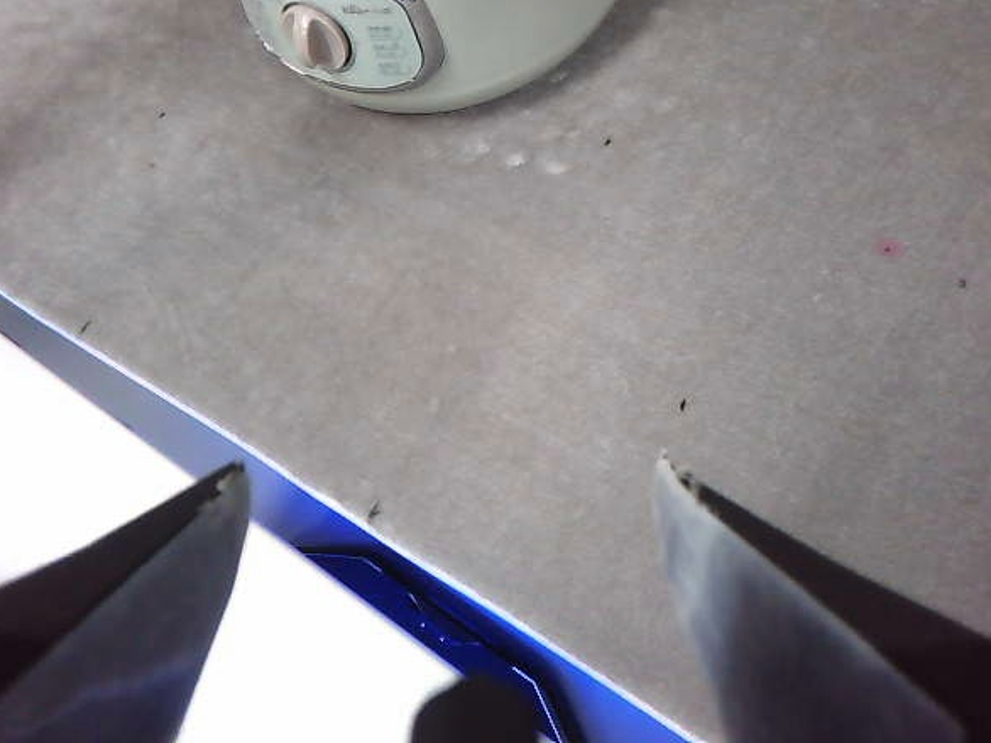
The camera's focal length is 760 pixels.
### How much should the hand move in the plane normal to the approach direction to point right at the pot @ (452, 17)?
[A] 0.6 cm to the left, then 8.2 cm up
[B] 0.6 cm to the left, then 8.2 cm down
A

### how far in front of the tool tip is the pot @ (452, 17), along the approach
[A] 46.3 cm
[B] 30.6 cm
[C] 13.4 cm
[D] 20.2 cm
B

